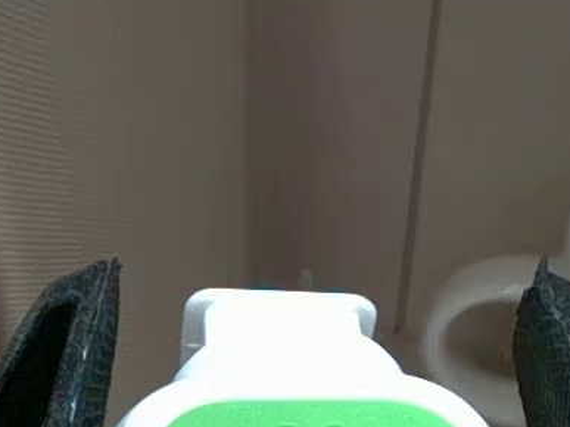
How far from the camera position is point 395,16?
32.2cm

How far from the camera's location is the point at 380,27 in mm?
325

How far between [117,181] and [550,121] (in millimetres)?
149

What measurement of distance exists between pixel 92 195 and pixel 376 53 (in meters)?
0.133

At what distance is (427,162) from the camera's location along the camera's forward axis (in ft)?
1.122

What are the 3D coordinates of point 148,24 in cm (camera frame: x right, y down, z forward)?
(-3.6, -4.9, 25.9)

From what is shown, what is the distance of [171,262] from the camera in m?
0.282

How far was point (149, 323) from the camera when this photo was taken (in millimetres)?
276

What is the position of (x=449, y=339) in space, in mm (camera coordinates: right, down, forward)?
(53, 41, 314)

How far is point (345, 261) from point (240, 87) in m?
0.088

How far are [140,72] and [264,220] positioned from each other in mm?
117

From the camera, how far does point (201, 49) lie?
0.941 feet

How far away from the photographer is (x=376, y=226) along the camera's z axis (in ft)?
1.187

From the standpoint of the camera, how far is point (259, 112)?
0.344 metres

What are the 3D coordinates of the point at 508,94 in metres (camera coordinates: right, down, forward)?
(0.072, -0.037, 0.321)

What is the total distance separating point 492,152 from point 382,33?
0.178 ft

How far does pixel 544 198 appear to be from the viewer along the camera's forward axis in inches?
13.10

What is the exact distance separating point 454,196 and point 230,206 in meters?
0.081
